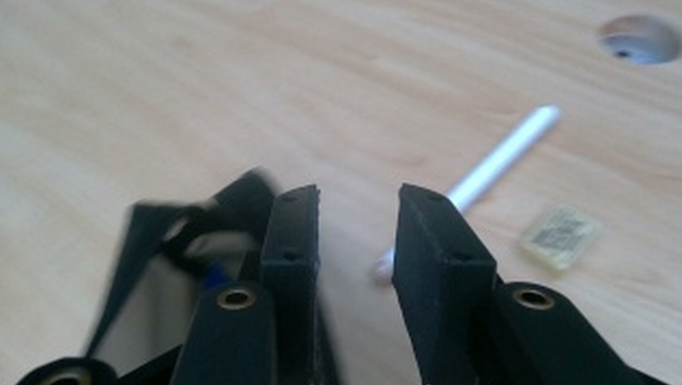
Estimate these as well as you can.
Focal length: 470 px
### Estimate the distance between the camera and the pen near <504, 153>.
The pen near <504, 153> sits about 26.3cm away.

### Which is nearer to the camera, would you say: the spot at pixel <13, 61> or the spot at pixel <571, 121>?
Closer: the spot at pixel <571, 121>

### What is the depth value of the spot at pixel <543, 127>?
27.4cm from the camera.

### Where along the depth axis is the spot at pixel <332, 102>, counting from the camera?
Looks like 30.7cm.

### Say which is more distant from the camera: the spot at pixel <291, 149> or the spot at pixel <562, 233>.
The spot at pixel <291, 149> is the more distant one.

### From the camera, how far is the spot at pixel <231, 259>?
24.4cm, roughly.

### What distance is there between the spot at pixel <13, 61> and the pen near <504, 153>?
My estimate is 36.9cm.

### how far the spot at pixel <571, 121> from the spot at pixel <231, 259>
Somewhere around 21.3cm.

